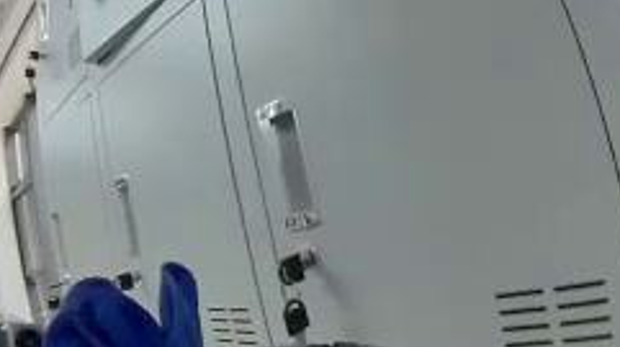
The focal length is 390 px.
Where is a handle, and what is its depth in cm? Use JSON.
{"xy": [279, 119], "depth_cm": 32.1}
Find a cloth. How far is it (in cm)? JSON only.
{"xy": [106, 338], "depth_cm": 12.9}
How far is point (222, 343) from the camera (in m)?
0.381
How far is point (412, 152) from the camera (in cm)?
25.5
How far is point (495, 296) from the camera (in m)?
0.226
